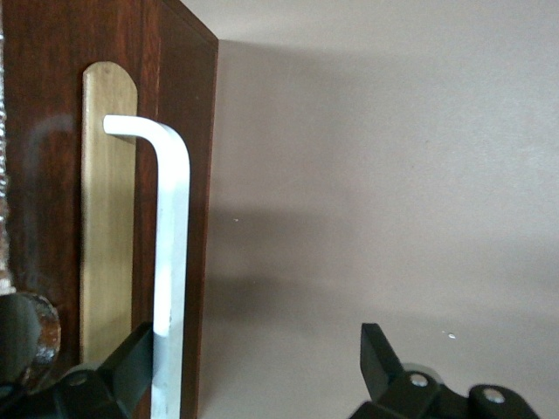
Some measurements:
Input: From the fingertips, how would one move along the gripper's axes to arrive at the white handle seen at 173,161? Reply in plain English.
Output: 3.2 centimeters to the left, 8.5 centimeters up and 2.6 centimeters back.
